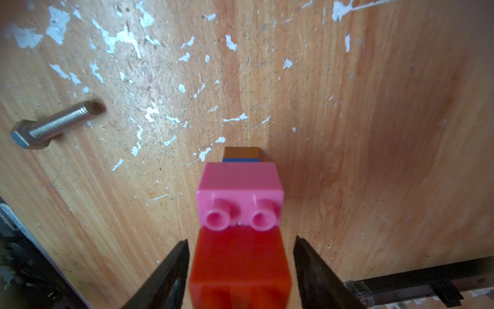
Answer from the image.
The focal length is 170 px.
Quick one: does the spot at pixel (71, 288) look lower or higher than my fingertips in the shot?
Lower.
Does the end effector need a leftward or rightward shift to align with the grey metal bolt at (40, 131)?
Left.
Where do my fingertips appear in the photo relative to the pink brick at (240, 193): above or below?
Below.
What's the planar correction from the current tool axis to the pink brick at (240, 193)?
Left 0.1 cm, up 4.5 cm.
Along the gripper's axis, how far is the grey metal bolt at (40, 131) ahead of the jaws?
7.2 cm.
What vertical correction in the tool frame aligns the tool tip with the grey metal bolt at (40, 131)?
Up 3.7 cm.
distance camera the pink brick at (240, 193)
6.5 cm.
